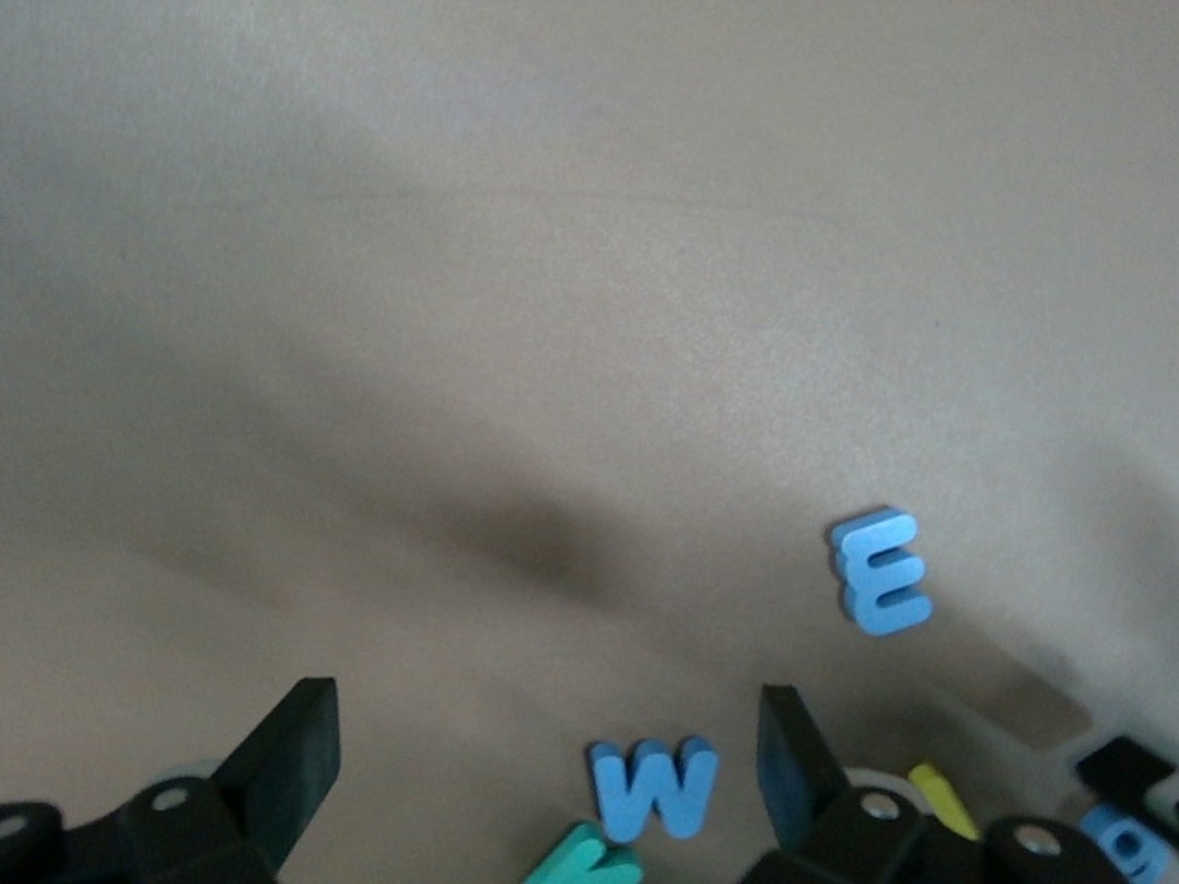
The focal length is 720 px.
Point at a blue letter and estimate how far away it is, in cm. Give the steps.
Position in the image: (660, 787)
Edges: (598, 793), (712, 786)
Size in pixels = sqrt((712 - 598)^2 + (793 - 786)^2) = 114 px
Real size: about 3.6 cm
Distance from the camera = focal length * real size / size in pixels = 720 * 3.6 / 114 = 22.7 cm
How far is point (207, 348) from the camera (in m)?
0.185
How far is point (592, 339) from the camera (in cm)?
19.7
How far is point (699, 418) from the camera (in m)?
0.205
